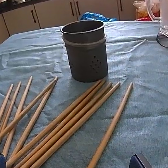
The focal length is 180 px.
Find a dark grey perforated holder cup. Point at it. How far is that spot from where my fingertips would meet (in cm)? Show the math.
Where the fingertips would meet: pixel (68, 155), depth ≈ 12.9 cm
Dark grey perforated holder cup: pixel (87, 52), depth ≈ 29.5 cm
Forward = object depth - fingertip depth = 29.5 - 12.9 = 16.6 cm
Right of the fingertips ≈ 3.2 cm
Down from the fingertips ≈ -12.8 cm
Straight-line distance = √(forward² + right² + down²) = √(16.6² + 3.2² + (-12.8)²) = 21.2 cm
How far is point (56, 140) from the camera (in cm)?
24.3
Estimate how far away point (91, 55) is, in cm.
30.2
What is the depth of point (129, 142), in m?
0.219
